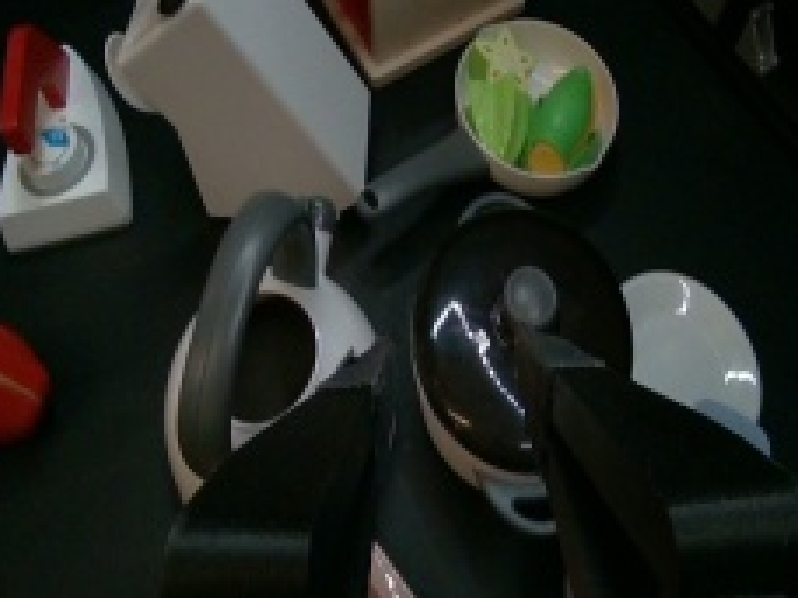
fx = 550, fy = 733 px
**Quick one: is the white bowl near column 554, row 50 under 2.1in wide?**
No.

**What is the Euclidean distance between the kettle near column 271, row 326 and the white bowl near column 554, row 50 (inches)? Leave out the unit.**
10.8

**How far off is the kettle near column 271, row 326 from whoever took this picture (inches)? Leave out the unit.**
11.0

